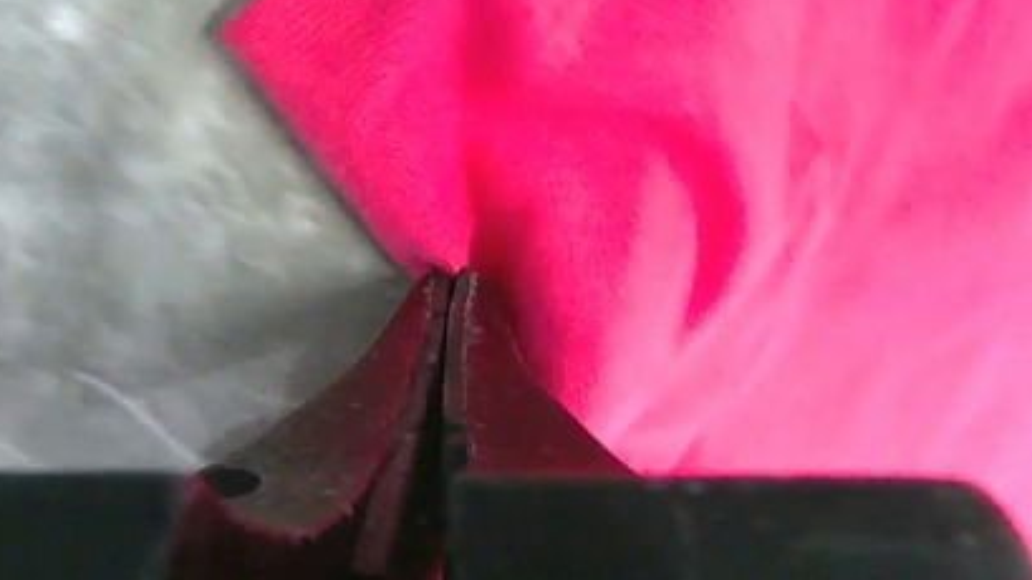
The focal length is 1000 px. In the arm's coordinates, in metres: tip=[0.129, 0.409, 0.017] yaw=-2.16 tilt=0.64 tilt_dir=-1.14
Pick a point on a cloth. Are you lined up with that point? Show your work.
Cloth: pixel (801, 11)
Spot straight below the gripper: (440, 285)
Error right in the image ≈ 0.053 m
Error up in the image ≈ 0.041 m
Image right, in the arm's axes = (cos(yaw), sin(yaw)) = (cos(-2.16), sin(-2.16)) = (-0.556, -0.831)
Image up, in the arm's axes = (-sin(yaw), cos(yaw)) = (0.831, -0.556)
Move = error right * image right + error up * image up = 0.053 * (-0.556, -0.831) + 0.041 * (0.831, -0.556) = (0.005, -0.067) m
Goal = tip + move = (0.129, 0.409) + (0.005, -0.067) = (0.134, 0.342) m
Length of the move = sqrt(0.005^2 + (-0.067)^2) = 0.067 m
Lined up (within 0.02 m)? 0.067 >= 0.02, so no
